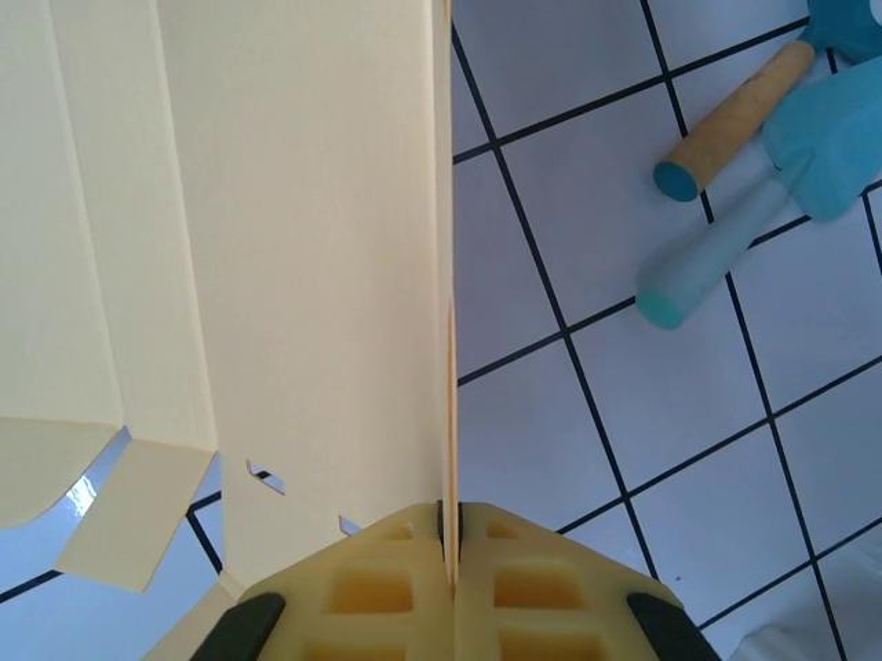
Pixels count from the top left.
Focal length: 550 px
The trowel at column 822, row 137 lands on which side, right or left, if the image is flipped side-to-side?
left
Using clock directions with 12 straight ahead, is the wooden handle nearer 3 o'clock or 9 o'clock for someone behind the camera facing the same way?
3 o'clock
